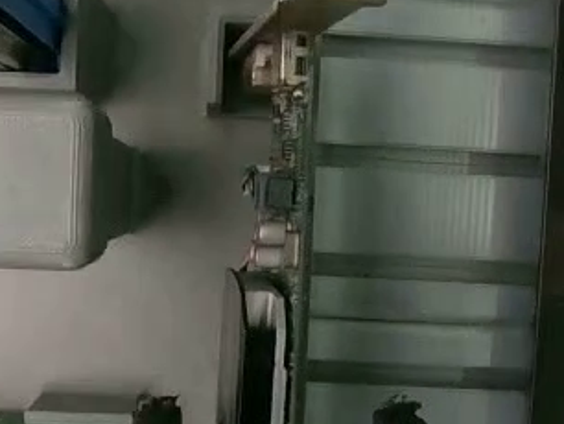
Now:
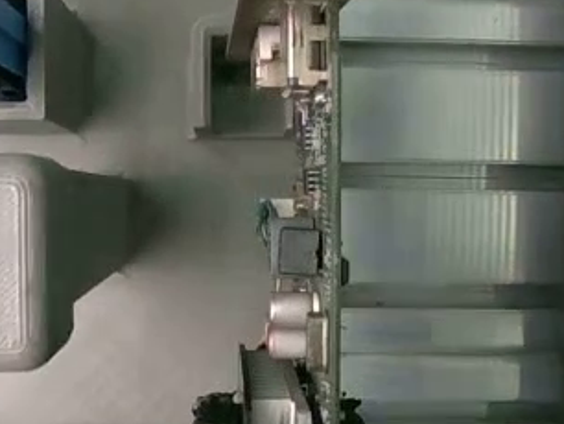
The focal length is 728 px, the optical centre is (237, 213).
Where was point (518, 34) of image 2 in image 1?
[502, 34]
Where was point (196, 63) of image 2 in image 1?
[210, 47]
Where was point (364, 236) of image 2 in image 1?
[352, 212]
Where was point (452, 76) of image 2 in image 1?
[440, 70]
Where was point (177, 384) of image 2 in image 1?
[181, 338]
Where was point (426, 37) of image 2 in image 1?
[418, 34]
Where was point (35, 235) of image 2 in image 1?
[86, 158]
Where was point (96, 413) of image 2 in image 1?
[106, 362]
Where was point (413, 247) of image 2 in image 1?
[399, 224]
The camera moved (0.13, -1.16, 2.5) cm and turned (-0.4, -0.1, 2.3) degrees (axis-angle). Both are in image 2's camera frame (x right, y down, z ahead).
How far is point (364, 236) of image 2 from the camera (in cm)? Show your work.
Same point in image 1: (352, 212)
Lens distortion: small
With the camera's turn undone = (352, 212) rotated by (0.4, 0.1, -2.3) degrees = (353, 202)
Parallax in y = 202 − 236 = -34 px
Pixels from centre = 202 − 213 = -11 px
Depth = (focal length × move down − pixels from centre × move ahead) / parallax = (728 × (-1.16) − (-11) × 2.5) / (-34) = (-844.48 − (-27.5)) / (-34) = -816.98 / (-34) = 24.0 cm
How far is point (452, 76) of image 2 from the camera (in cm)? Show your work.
Same point in image 1: (440, 70)
Lens distortion: small
With the camera's turn undone = (440, 70) rotated by (0.4, 0.1, -2.3) degrees = (436, 57)
Parallax in y = 57 − 76 = -19 px
Pixels from centre = 57 − 213 = -156 px
Depth = (focal length × move down − pixels from centre × move ahead) / parallax = (728 × (-1.16) − (-156) × 2.5) / (-19) = (-844.48 − (-390)) / (-19) = -454.48 / (-19) = 23.9 cm
